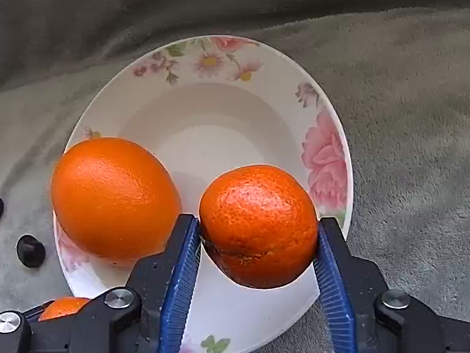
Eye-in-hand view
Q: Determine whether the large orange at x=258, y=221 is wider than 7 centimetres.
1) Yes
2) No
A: 2) No
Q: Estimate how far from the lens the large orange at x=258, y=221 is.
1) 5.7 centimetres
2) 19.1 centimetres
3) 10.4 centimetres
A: 3) 10.4 centimetres
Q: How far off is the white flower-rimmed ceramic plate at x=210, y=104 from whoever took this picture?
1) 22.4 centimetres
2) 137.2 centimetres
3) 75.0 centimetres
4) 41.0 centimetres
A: 1) 22.4 centimetres
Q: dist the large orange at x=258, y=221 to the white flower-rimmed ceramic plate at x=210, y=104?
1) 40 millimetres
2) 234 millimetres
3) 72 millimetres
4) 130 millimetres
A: 4) 130 millimetres
